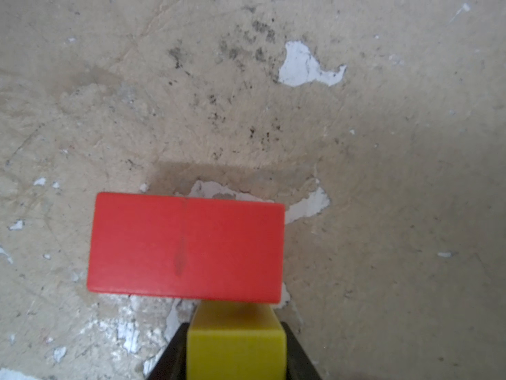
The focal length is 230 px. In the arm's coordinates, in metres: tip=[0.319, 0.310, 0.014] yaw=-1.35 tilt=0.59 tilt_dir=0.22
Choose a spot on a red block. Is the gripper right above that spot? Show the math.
Red block: pixel (186, 246)
Going straight down, the gripper lands at: (230, 337)
Error right in the picture ≈ -0.014 m
Error up in the picture ≈ 0.035 m
Picture right, in the arm's axes = (cos(yaw), sin(yaw)) = (cos(-1.35), sin(-1.35)) = (0.219, -0.976)
Picture up, in the arm's axes = (-sin(yaw), cos(yaw)) = (0.976, 0.219)
Move = error right × picture right + error up × picture up = -0.014 × (0.219, -0.976) + 0.035 × (0.976, 0.219) = (0.031, 0.021) m
Target = tip + move = (0.319, 0.310) + (0.031, 0.021) = (0.350, 0.331) m
Distance to move = √(0.031² + 0.021²) = 0.037 m
Lined up (within 0.02 m)? 0.037 ≥ 0.02, so no
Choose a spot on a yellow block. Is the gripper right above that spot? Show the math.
Yellow block: pixel (236, 365)
Going straight down, the gripper lands at: (230, 337)
Error right in the picture ≈ 0.002 m
Error up in the picture ≈ 0.003 m
Picture right, in the arm's axes = (cos(yaw), sin(yaw)) = (cos(-1.35), sin(-1.35)) = (0.219, -0.976)
Picture up, in the arm's axes = (-sin(yaw), cos(yaw)) = (0.976, 0.219)
Move = error right × picture right + error up × picture up = 0.002 × (0.219, -0.976) + 0.003 × (0.976, 0.219) = (0.003, -0.001) m
Target = tip + move = (0.319, 0.310) + (0.003, -0.001) = (0.322, 0.309) m
Distance to move = √(0.003² + (-0.001)²) = 0.003 m
Lined up (within 0.02 m)? 0.003 < 0.02, so yes
